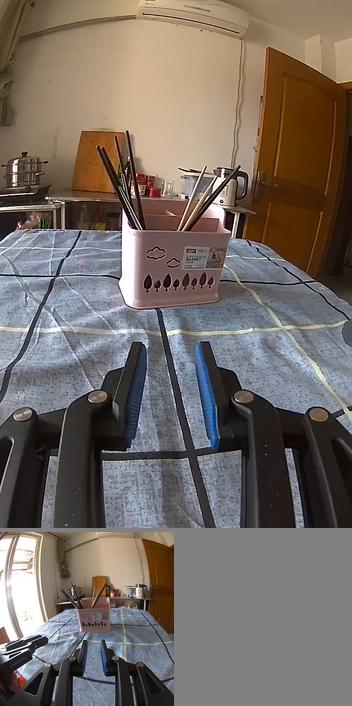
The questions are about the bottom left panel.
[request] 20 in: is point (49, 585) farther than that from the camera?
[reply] yes
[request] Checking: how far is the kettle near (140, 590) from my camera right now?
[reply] 105 cm
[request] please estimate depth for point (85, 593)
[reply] 186 cm
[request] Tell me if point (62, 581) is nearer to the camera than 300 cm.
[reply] yes
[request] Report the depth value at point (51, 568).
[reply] 139 cm
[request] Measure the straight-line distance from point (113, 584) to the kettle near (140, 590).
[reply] 66 cm
